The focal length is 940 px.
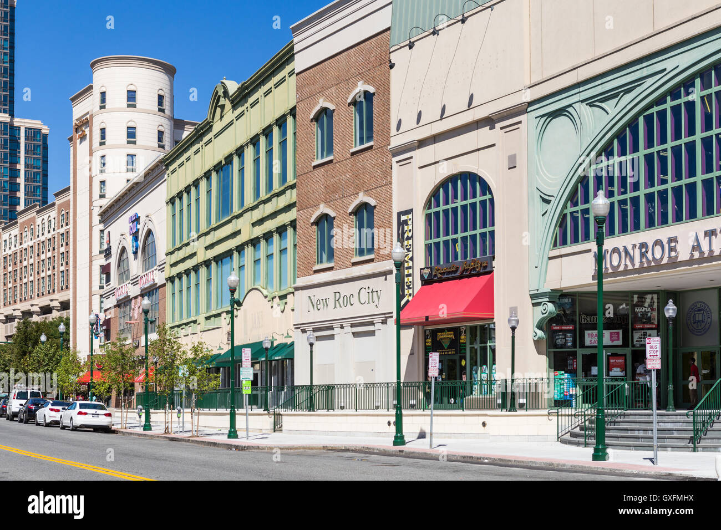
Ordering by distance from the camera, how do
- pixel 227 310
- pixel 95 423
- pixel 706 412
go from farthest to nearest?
pixel 227 310
pixel 95 423
pixel 706 412

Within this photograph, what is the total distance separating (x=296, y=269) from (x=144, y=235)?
31635mm

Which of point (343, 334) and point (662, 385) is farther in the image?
point (343, 334)

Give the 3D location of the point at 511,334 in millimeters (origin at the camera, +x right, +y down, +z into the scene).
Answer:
(5222, 2394, 32500)

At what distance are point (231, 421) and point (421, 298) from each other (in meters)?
8.54

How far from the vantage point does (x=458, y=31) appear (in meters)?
35.6

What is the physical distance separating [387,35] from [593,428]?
64.0 feet

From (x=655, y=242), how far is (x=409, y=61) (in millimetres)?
14227

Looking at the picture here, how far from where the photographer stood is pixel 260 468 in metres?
20.4

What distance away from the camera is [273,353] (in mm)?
46062

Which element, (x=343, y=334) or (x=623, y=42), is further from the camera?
(x=343, y=334)

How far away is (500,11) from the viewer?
33.7 meters

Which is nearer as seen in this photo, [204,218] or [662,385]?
[662,385]

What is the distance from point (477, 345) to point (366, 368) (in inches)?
247

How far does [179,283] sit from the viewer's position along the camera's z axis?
211 feet

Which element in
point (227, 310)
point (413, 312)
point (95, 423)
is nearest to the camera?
point (413, 312)

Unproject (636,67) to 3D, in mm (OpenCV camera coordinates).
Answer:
(8495, -6058, 28797)

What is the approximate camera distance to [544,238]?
31688 millimetres

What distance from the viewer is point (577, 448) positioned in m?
25.7

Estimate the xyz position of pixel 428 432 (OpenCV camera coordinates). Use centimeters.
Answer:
(234, 572, 3203)

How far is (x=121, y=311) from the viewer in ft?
262
